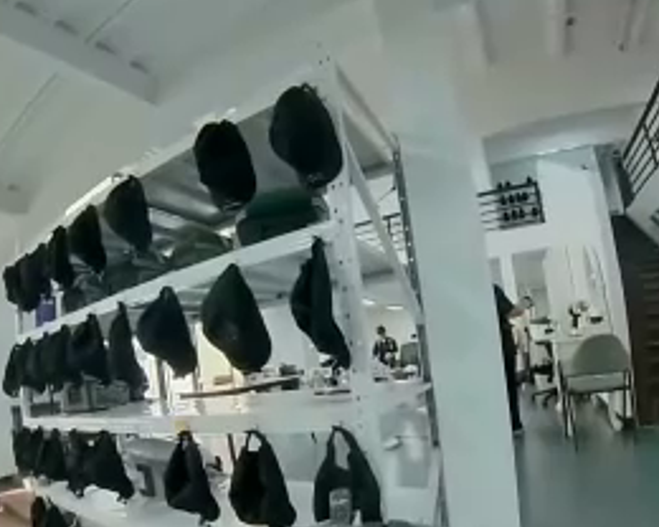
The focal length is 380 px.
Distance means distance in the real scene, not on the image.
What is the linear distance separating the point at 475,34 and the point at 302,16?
4.521 metres

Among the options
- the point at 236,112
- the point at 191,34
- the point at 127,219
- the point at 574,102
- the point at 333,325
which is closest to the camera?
the point at 333,325

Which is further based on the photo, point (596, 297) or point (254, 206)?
point (596, 297)

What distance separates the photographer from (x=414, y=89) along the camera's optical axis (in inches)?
52.18

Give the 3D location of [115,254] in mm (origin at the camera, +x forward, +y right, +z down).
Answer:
(1533, -885, -59)

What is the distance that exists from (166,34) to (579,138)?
590.5cm

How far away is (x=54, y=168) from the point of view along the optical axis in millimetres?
2726

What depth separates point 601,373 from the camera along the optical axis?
1.900 meters

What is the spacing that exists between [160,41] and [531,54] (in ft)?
18.400

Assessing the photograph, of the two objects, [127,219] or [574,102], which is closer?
[127,219]

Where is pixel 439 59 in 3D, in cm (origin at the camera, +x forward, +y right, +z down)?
(131.4, 37.5, -75.3)

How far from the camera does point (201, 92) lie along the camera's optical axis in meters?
1.967

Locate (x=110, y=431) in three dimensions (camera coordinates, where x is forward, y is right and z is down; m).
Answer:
(1.183, -0.783, 0.551)

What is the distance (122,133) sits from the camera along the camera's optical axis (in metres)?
2.352

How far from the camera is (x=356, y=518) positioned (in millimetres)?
597

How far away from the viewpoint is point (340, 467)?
2.377ft

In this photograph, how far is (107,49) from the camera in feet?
6.120

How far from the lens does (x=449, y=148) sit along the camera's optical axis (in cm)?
123.7

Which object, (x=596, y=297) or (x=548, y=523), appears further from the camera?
(x=596, y=297)

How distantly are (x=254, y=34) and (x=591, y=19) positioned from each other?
210.40 inches

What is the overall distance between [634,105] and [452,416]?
6187 mm

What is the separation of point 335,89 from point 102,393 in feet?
5.612

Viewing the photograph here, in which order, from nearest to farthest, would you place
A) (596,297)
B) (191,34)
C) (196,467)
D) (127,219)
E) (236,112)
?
(196,467) → (236,112) → (127,219) → (191,34) → (596,297)
